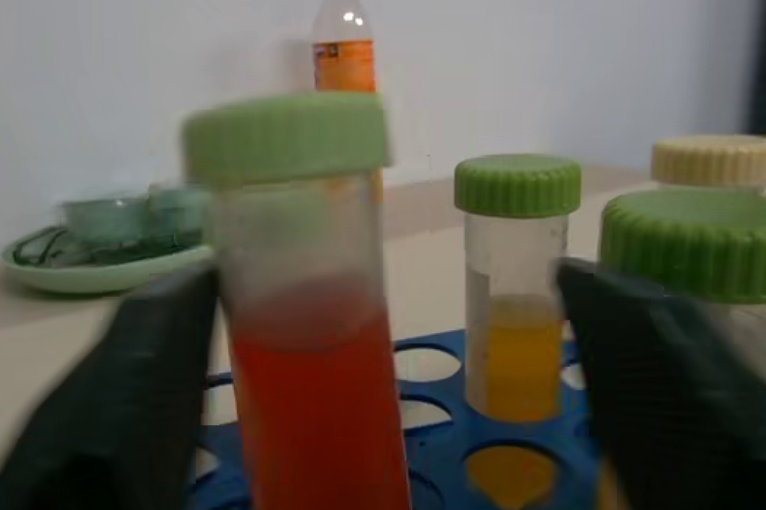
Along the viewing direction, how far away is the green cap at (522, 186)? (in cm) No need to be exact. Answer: around 15 centimeters
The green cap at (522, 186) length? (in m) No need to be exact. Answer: around 0.03 meters
